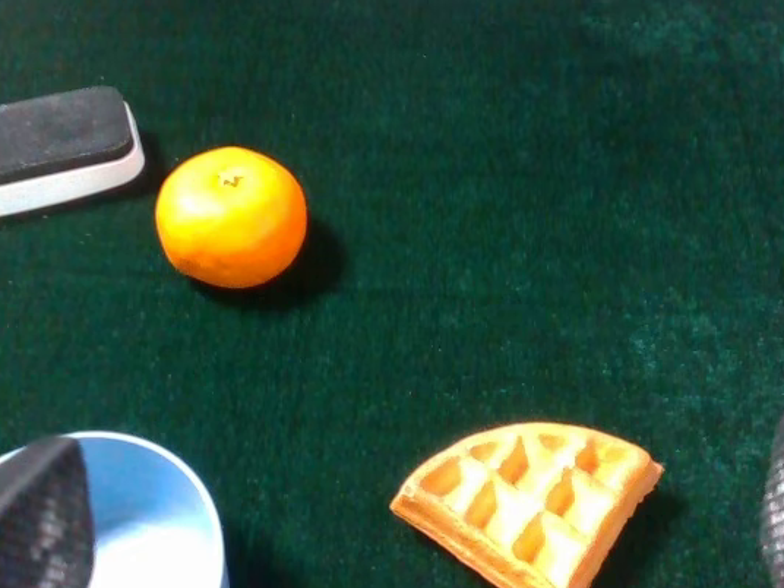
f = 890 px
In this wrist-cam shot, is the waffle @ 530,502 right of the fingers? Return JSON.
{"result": true}
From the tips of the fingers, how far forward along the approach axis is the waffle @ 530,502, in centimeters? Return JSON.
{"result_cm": 19.5}
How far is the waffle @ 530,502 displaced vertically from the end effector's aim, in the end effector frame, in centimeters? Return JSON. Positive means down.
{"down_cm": 15.7}
